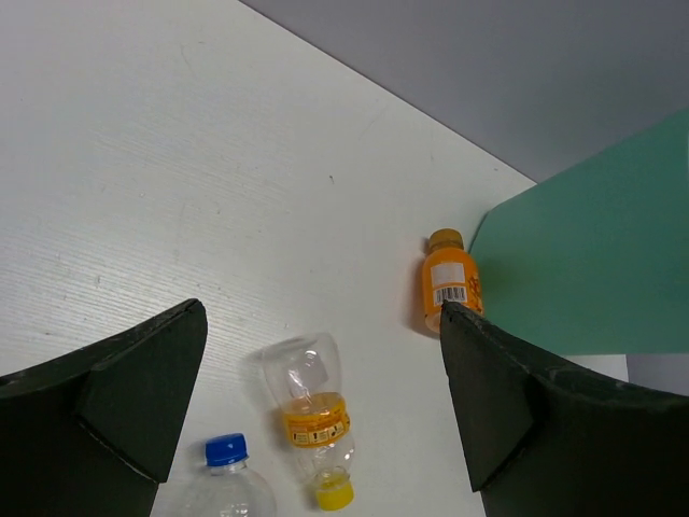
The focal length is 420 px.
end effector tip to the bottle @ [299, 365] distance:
23.7 cm
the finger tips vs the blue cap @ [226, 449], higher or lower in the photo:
Higher
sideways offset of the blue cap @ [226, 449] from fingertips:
Left by 7.6 cm
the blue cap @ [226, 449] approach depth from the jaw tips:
0.8 cm
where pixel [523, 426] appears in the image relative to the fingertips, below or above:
Below
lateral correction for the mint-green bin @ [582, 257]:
Right by 24.1 cm
